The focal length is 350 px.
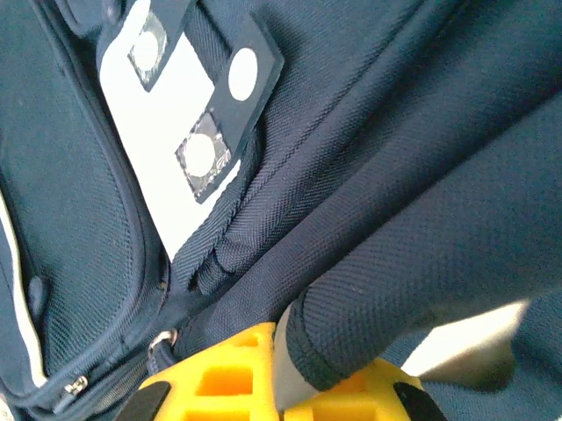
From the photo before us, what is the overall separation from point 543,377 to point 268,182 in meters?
0.09

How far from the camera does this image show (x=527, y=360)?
0.09 metres

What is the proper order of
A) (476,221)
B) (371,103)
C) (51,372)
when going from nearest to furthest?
(476,221) → (371,103) → (51,372)

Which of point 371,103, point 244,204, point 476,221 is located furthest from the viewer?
point 244,204

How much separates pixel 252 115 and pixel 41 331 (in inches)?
6.42

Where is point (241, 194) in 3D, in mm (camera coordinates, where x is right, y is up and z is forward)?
(-12, 6, 104)

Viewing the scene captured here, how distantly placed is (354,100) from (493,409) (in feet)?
0.31

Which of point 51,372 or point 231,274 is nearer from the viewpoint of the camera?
point 231,274

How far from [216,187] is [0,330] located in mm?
175

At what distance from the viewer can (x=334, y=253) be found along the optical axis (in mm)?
80

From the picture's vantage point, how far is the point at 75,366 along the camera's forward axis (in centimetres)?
15.6

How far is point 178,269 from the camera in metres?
0.12

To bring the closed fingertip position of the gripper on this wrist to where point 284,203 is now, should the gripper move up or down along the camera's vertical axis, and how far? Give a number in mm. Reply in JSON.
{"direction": "up", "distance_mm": 38}

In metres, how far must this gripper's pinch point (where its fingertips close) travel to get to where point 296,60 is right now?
0.08

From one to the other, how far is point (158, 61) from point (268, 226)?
8.2 centimetres

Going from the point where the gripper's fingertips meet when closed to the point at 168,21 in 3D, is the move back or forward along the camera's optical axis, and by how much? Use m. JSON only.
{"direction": "forward", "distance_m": 0.032}

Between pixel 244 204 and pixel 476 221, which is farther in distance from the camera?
pixel 244 204

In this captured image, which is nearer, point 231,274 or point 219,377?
point 219,377

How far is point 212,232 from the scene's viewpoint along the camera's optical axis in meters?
0.11

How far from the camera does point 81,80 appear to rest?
163 millimetres

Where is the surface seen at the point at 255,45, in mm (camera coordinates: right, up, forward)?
(-7, 48, 98)

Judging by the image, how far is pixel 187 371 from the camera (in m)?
0.07

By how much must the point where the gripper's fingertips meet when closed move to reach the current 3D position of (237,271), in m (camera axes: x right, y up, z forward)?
(-0.014, 0.017, 0.015)

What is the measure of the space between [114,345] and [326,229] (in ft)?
0.38

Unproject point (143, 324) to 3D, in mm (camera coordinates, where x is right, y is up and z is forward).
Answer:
(-56, -45, 140)

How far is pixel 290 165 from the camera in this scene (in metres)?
0.09

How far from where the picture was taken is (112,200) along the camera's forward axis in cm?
14.9
